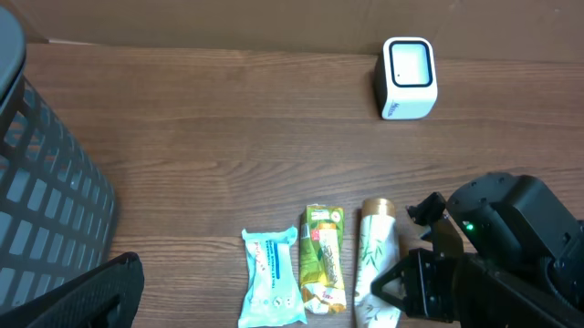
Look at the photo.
Which direction along the image's vertical axis must the gripper shift to point at the teal packet at column 272, row 309?

Down

What forward distance along the approach axis separates the fingertips from the teal packet at column 272, row 309? I need it in inches.

7.0 in

What's the distance between the gripper's fingertips and the green packet at column 323, row 219? I need it in inches.

12.2 in

Measure the sideways offset of the teal packet at column 272, row 309 from the jaws. I need it in inches.

1.0 in left

